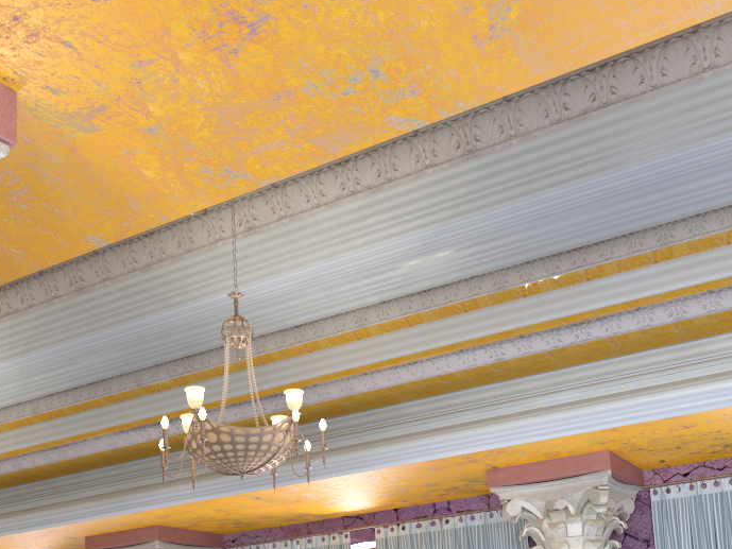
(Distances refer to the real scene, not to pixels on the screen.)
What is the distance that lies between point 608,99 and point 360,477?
351 cm

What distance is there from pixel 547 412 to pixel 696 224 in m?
1.65

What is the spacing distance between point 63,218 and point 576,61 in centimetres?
174

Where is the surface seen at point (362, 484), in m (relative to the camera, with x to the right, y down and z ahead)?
(-0.04, 1.78, 7.76)

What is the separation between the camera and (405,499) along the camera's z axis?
8541 millimetres

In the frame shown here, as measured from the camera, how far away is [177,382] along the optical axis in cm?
766

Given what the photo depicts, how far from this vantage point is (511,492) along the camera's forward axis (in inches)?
289

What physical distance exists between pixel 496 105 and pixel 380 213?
1.01 meters

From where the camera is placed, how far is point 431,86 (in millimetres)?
2712

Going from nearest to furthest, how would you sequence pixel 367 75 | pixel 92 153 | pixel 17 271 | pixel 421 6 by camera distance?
pixel 421 6
pixel 367 75
pixel 92 153
pixel 17 271

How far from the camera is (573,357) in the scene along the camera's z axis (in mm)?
6621

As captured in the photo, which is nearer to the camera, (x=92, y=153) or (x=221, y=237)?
(x=92, y=153)

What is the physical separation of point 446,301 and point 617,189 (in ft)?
4.43

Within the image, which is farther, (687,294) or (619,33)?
(687,294)

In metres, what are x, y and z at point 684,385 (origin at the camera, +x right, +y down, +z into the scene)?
(2.14, 0.72, 6.09)

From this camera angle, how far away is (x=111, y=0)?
2.37 meters

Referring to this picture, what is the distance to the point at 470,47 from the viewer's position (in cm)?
257

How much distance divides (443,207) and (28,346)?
154 inches

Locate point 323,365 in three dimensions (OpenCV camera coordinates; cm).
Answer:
(-33, 68, 704)

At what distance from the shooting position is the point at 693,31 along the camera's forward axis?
5316 mm

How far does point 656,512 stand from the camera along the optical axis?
24.8 feet

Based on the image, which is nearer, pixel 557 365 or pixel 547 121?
pixel 547 121

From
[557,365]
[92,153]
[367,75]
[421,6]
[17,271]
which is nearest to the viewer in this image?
[421,6]
